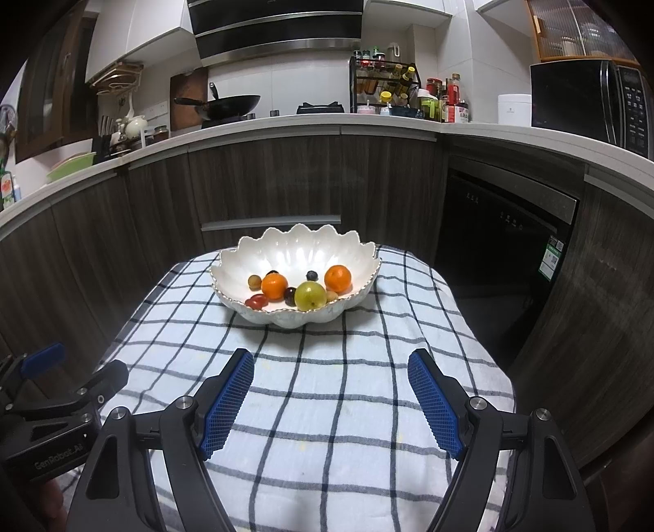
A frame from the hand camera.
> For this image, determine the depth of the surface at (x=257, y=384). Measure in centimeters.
Depth: 27.6 cm.
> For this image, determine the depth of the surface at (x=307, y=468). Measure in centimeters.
Depth: 18.8 cm.
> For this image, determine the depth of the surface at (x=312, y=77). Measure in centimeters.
Depth: 103.3 cm.
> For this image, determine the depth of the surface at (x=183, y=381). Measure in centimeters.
Depth: 26.7 cm.
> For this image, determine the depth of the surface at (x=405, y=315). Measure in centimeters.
Depth: 36.5 cm.
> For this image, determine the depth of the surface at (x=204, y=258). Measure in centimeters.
Depth: 55.3 cm.
